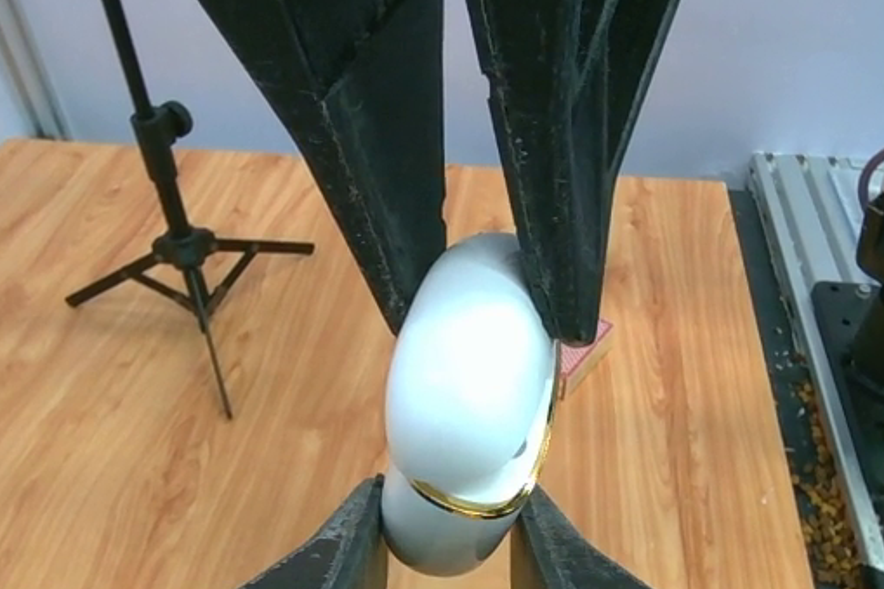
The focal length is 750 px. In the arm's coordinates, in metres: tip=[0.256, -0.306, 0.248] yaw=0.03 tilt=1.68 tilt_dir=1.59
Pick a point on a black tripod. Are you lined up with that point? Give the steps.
Black tripod: pixel (186, 244)
Going straight down, the gripper lands: below the picture
Gap right in the picture ≈ -0.188 m
Gap up in the picture ≈ 0.338 m
Picture right, in the arm's axes = (cos(yaw), sin(yaw)) = (cos(0.03), sin(0.03)) = (1.000, 0.030)
Picture up, in the arm's axes = (-sin(yaw), cos(yaw)) = (-0.030, 1.000)
Move = gap right × picture right + gap up × picture up = -0.188 × (1.000, 0.030) + 0.338 × (-0.030, 1.000) = (-0.198, 0.332) m
Goal = tip + move = (0.256, -0.306) + (-0.198, 0.332) = (0.058, 0.026) m
Distance to move = √((-0.198)² + 0.332²) = 0.387 m
Lined up (within 0.02 m)? 0.387 ≥ 0.02, so no
